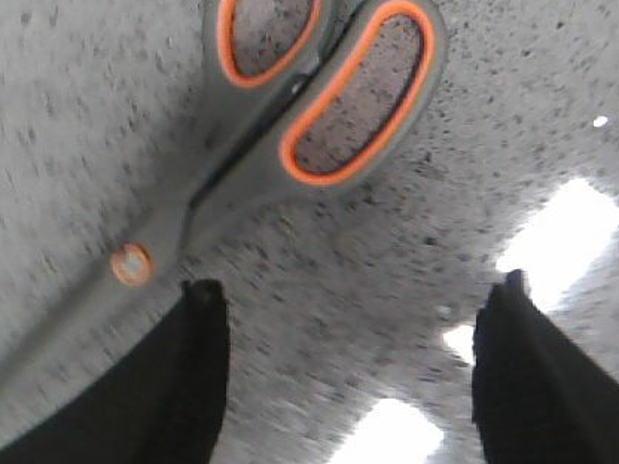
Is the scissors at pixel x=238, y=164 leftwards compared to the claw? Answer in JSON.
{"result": true}

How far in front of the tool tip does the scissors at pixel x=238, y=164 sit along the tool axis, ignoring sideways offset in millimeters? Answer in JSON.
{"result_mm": 112}

